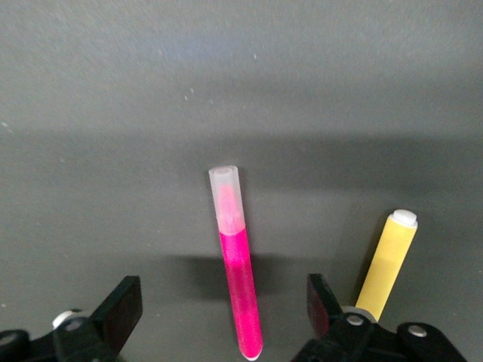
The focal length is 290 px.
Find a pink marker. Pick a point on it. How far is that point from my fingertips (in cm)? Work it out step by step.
Where the fingertips would meet: pixel (225, 294), depth ≈ 16.4 cm
Pink marker: pixel (223, 177), depth ≈ 15.7 cm
Ahead = object depth − fingertip depth = 15.7 − 16.4 = -0.7 cm
Right of the fingertips ≈ 0.0 cm
Down from the fingertips ≈ -6.6 cm
Straight-line distance = √(ahead² + right² + down²) = √((-0.7)² + 0.0² + (-6.6)²) = 6.6 cm
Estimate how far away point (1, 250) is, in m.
0.182
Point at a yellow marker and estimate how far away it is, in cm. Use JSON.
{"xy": [401, 224], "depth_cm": 16.1}
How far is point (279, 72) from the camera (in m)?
0.146
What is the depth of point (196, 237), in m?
0.178
